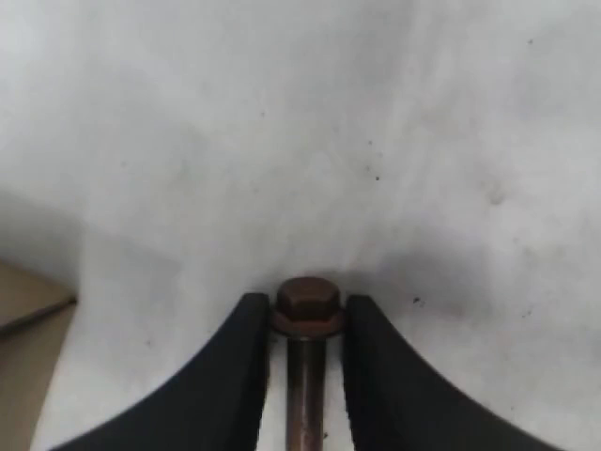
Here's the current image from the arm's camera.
From this vantage point, how far off is the box @ (27, 377)? Use a full sentence. Answer: As far as I can tell, the box @ (27, 377) is 0.111 m from the camera.
Say how far the point at (429, 338) is from the point at (392, 60). Use a full sentence. Answer: As the crow flies, the point at (429, 338) to the point at (392, 60) is 0.073 m.
Which has the larger depth value, the point at (449, 396) or the point at (120, 236)? Use a full sentence. Answer: Seen from the camera, of the point at (449, 396) and the point at (120, 236) the further one is the point at (120, 236).
